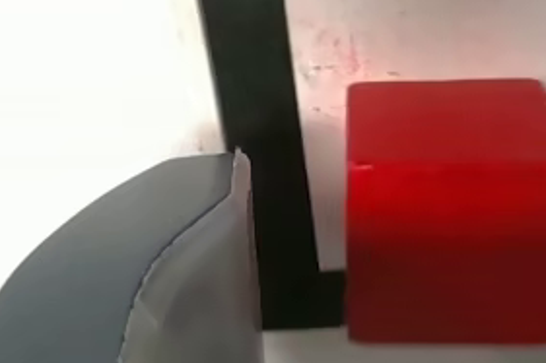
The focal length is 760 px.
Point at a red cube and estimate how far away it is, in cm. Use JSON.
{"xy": [469, 171], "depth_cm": 12.8}
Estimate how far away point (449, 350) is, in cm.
19.7
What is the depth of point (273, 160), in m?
0.175
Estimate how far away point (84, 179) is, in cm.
18.4
